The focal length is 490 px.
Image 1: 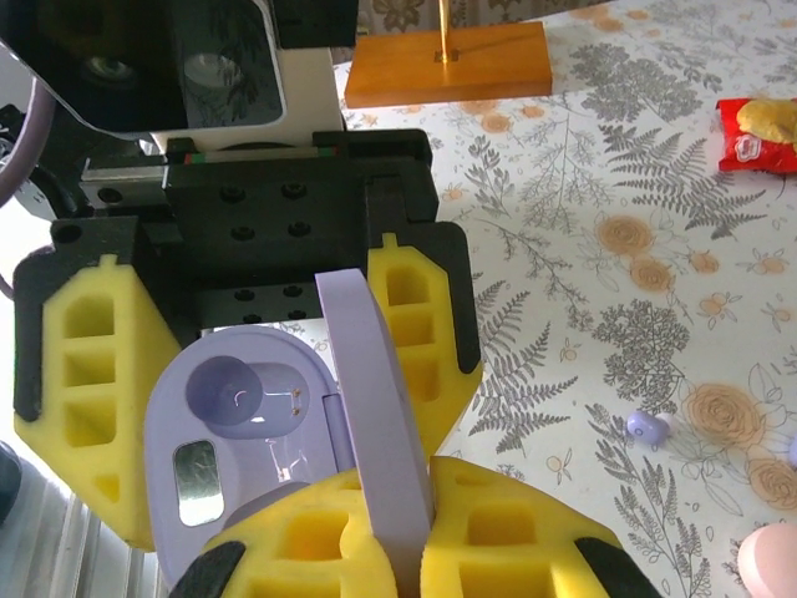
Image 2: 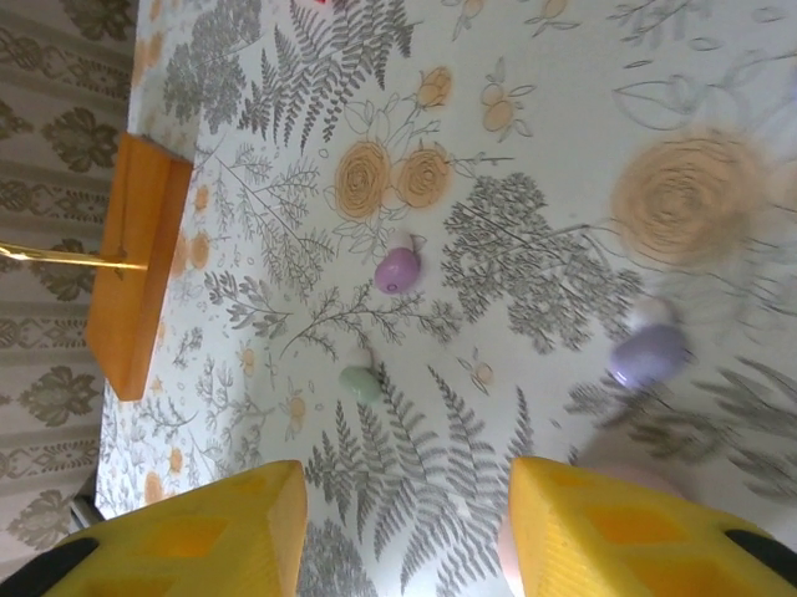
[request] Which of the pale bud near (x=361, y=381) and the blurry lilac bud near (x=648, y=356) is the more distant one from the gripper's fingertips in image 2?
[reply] The pale bud.
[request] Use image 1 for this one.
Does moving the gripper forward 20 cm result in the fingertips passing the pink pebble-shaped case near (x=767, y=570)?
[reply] Yep.
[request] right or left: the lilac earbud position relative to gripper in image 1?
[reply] Right.
